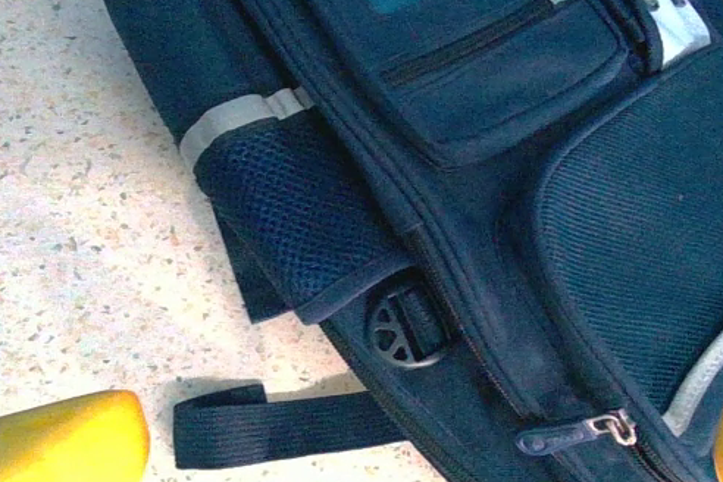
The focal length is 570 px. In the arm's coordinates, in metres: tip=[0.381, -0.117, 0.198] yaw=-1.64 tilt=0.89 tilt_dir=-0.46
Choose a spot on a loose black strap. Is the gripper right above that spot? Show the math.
Loose black strap: at (282, 425)
Going straight down, the gripper lands at: (259, 417)
Gap right in the picture ≈ 0.010 m
Gap up in the picture ≈ -0.003 m
Picture right, in the arm's axes = (cos(yaw), sin(yaw)) = (cos(-1.64), sin(-1.64)) = (-0.069, -0.998)
Picture up, in the arm's axes = (-sin(yaw), cos(yaw)) = (0.998, -0.069)
Move = gap right · picture right + gap up · picture up = 0.010 · (-0.069, -0.998) + (-0.003) · (0.998, -0.069) = (-0.004, -0.010) m
Goal = tip + move = (0.381, -0.117) + (-0.004, -0.010) = (0.377, -0.127) m
Distance to move = √((-0.004)² + (-0.010)²) = 0.011 m
Lined up (within 0.02 m)? 0.011 < 0.02, so yes
